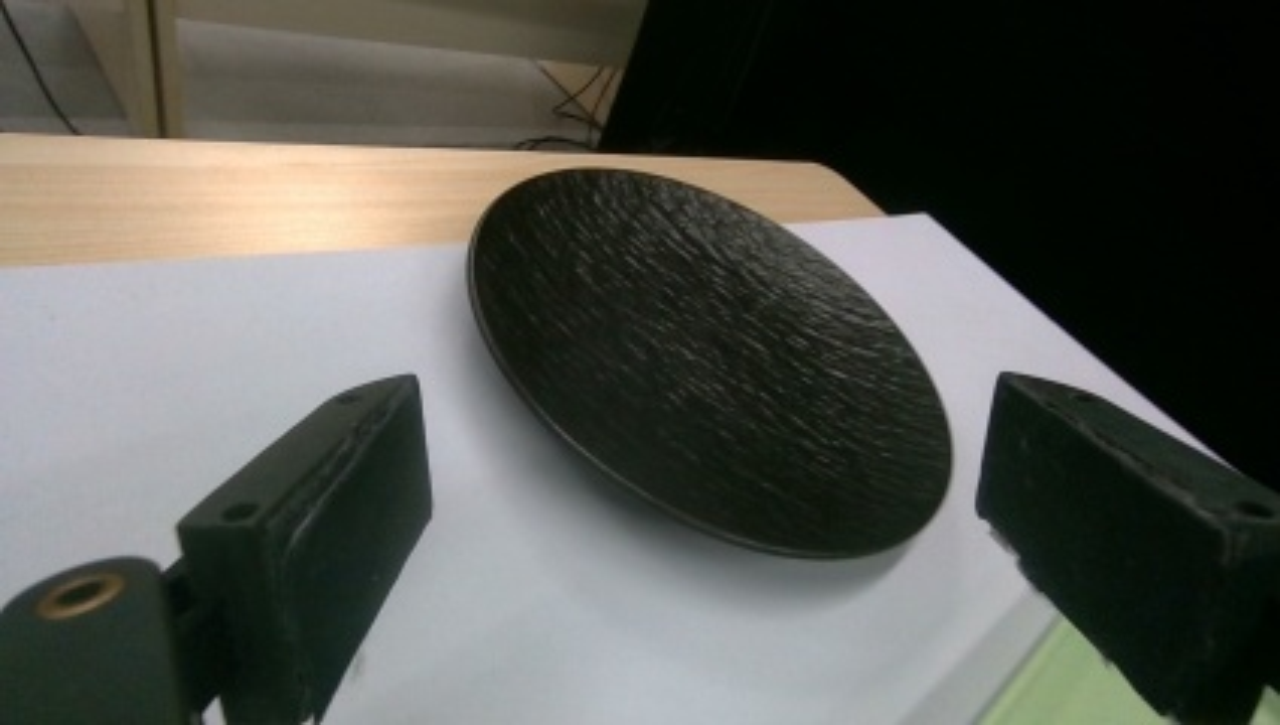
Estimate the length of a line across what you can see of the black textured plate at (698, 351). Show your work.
Real size: about 19.8 cm
Opposite edges: (484, 219), (938, 503)
Size in the image = sqrt((938 - 484)^2 + (503 - 219)^2) = 536 px
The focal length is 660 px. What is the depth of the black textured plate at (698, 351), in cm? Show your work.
Depth = focal length * real size / size in the image = 660 * 19.8 / 536 = 24.4 cm
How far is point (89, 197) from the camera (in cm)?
23.6
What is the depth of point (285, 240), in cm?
26.2
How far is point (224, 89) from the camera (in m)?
1.48
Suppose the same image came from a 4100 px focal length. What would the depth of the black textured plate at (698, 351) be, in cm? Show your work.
Depth = focal length * real size / size in the image = 4100 * 19.8 / 536 = 151.5 cm
